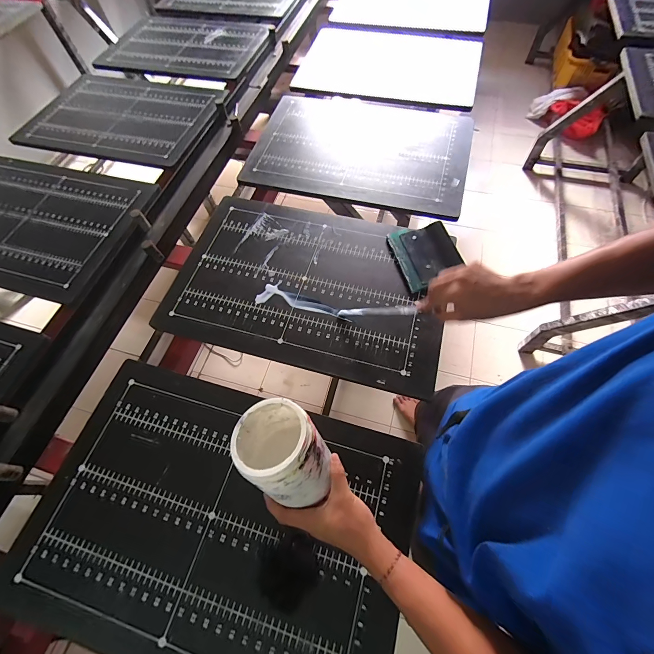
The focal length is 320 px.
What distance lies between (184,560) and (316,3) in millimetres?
2102

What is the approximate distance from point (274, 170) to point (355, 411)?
104.3 cm

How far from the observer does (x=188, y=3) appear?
1527mm

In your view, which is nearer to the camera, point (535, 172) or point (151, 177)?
point (151, 177)

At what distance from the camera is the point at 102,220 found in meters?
0.850

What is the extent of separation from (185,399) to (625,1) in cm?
231.7

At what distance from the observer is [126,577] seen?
1.610ft

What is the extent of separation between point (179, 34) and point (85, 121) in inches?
25.45

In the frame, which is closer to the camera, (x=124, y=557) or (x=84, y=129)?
(x=124, y=557)

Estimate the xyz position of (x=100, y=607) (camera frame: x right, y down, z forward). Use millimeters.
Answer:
(-333, 412, 474)

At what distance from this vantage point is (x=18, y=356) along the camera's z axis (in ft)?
2.219

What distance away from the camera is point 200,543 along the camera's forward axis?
50.7 cm

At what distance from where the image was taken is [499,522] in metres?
0.327

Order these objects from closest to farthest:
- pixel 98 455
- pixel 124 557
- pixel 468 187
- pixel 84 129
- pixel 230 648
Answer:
pixel 230 648 < pixel 124 557 < pixel 98 455 < pixel 84 129 < pixel 468 187

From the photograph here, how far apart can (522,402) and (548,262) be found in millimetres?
2215

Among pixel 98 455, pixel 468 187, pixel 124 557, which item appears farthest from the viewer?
pixel 468 187

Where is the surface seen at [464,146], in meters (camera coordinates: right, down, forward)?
(0.402, -0.528, 0.941)

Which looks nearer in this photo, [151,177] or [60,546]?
[60,546]

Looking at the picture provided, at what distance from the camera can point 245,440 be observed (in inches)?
16.74

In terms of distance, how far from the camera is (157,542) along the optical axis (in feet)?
1.658

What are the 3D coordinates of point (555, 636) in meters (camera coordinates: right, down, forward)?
(0.162, 0.220, 0.229)

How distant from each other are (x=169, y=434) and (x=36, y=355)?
36.4 centimetres

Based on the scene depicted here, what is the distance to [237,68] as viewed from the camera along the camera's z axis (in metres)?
1.190
